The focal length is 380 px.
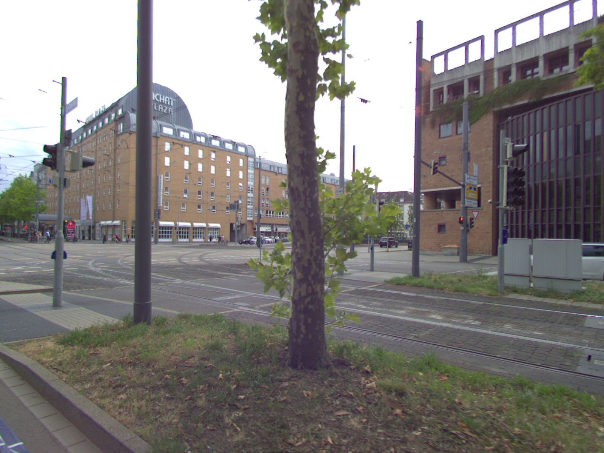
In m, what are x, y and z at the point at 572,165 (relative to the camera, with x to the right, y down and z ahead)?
(19.34, -4.30, 28.07)

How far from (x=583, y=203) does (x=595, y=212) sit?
0.92 metres

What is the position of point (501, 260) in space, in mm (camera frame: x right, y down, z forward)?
(5587, 926, 10898)

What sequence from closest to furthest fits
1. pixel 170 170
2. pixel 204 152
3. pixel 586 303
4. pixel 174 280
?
pixel 586 303 → pixel 174 280 → pixel 170 170 → pixel 204 152

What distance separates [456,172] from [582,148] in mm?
10864

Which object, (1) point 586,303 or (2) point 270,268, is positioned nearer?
(1) point 586,303

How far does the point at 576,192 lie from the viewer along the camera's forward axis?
33179 mm

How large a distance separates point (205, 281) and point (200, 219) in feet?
220

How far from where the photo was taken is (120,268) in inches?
667

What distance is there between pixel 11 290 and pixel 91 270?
7.03 metres

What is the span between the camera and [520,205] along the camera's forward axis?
11.1 m

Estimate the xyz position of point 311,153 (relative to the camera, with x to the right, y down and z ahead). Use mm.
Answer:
(77, -618, 3298)

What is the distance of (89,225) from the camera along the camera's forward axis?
76.7m

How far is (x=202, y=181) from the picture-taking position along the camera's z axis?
254 feet

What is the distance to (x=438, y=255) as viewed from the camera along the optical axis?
126ft

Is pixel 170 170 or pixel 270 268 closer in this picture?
pixel 270 268

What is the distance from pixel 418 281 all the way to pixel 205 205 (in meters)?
70.4

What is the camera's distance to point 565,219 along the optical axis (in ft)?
93.0

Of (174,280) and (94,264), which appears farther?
(94,264)

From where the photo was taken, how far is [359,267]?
19.9 metres

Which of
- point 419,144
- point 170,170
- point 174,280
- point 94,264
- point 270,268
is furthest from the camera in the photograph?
point 170,170

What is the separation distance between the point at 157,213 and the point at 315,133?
6683 cm

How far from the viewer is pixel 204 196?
7800 cm
